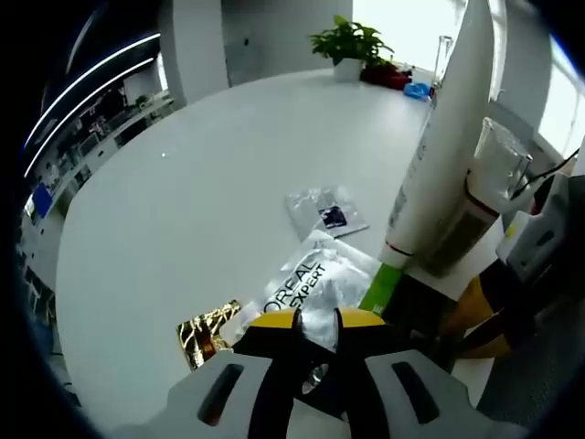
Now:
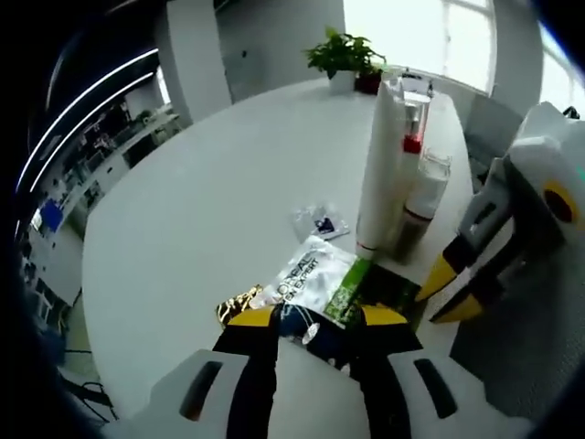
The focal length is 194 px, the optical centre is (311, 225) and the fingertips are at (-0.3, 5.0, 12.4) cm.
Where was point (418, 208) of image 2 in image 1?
[486, 195]
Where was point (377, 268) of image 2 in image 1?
[409, 280]
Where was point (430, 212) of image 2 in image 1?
[501, 204]
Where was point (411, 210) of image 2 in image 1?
[477, 198]
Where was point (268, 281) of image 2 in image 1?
[251, 295]
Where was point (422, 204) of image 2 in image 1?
[493, 191]
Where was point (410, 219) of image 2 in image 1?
[473, 209]
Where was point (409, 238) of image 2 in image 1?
[463, 240]
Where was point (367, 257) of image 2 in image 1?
[397, 264]
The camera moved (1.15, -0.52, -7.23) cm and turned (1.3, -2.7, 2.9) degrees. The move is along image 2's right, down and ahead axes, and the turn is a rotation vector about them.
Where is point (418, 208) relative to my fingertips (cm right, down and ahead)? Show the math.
Match in image 1: (486, 195)
Lens distortion: too large to triangulate
Depth by eye ≈ 14.0 cm
Right of the camera ≈ 8.7 cm
Down from the camera ≈ -1.4 cm
Offset = (right, down, depth) - fingertips = (8.7, -1.4, 14.0) - (-0.3, 5.0, 12.4) = (9.0, -6.4, 1.6) cm
Is that point where the fingertips would close? no
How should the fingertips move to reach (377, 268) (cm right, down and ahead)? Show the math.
Match in image 1: (409, 280)
Lens distortion: too large to triangulate
Depth by eye ≈ 20.0 cm
Right of the camera ≈ 7.3 cm
Down from the camera ≈ 4.7 cm
Offset = (right, down, depth) - fingertips = (7.3, 4.7, 20.0) - (-0.3, 5.0, 12.4) = (7.6, -0.3, 7.6) cm
Is that point where the fingertips would close? no
